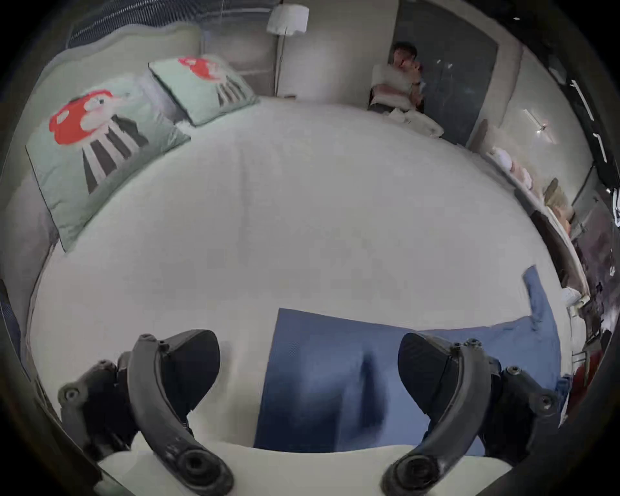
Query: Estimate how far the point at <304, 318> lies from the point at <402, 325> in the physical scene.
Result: The segment joining the point at <402, 325> and the point at <304, 318> has a length of 9.3 cm.
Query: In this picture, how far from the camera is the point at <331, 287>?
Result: The estimated depth of the point at <331, 287> from the camera is 16.8 cm.
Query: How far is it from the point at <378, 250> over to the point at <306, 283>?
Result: Between the point at <378, 250> and the point at <306, 283>, the distance is 9.2 cm.
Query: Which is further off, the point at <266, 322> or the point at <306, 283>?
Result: Checking the point at <266, 322> against the point at <306, 283>, the farther from the camera turns out to be the point at <306, 283>.
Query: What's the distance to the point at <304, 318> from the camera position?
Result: The range from the camera to the point at <304, 318> is 14.8 cm.
